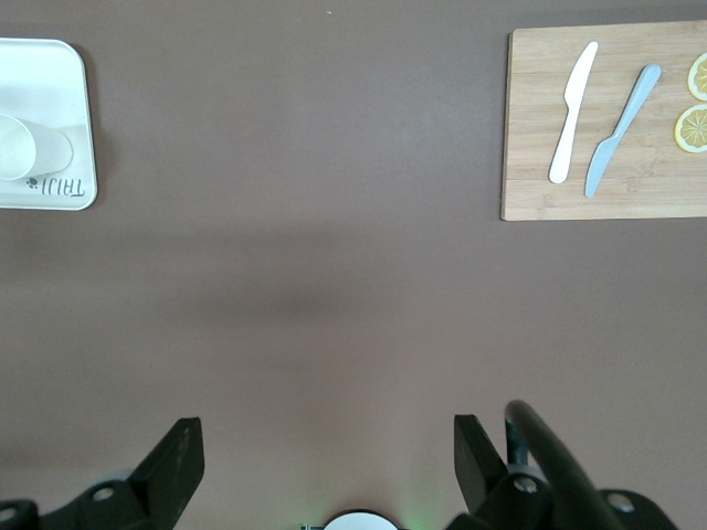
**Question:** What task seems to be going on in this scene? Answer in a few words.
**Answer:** Tabletop handling of kitchen items

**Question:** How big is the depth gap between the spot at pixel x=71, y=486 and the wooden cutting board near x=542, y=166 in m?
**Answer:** about 0.151 metres

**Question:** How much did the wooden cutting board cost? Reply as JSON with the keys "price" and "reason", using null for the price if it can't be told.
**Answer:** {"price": null, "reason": "The photo doesn't show what the cutting board cost."}

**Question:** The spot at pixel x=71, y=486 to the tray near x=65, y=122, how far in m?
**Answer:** about 0.587 metres

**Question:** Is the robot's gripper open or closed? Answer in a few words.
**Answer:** Open, with jaws apart

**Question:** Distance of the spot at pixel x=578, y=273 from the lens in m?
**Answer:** about 0.603 metres

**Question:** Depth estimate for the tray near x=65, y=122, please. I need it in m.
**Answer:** about 0.575 metres

